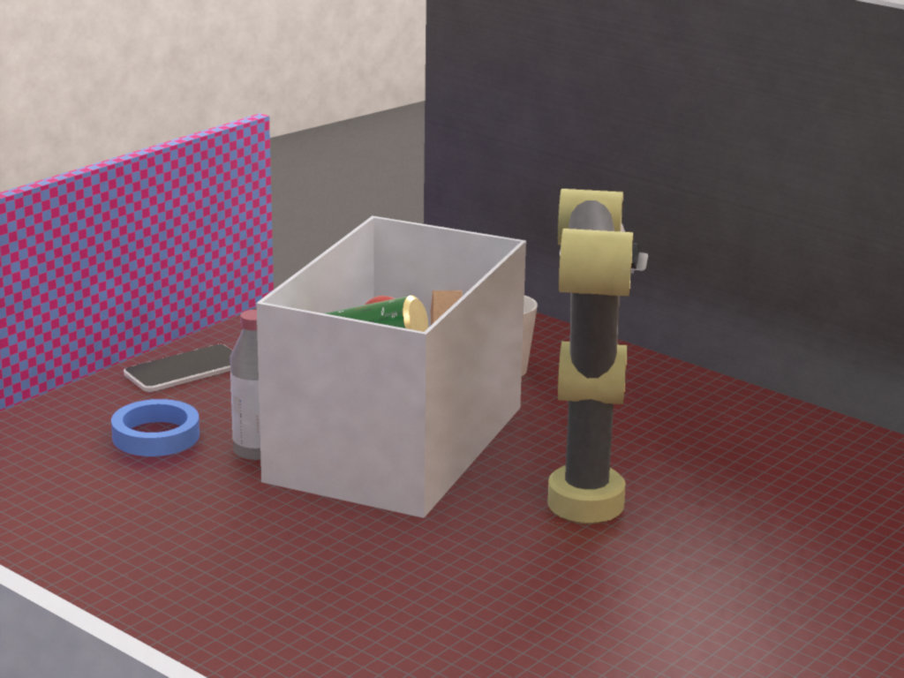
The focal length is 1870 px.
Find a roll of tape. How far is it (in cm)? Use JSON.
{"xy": [155, 440], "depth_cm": 216.3}
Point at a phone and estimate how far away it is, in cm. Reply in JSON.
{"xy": [180, 368], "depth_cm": 237.2}
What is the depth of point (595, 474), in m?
2.04
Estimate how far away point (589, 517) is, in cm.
203.6
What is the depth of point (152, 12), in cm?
554.7
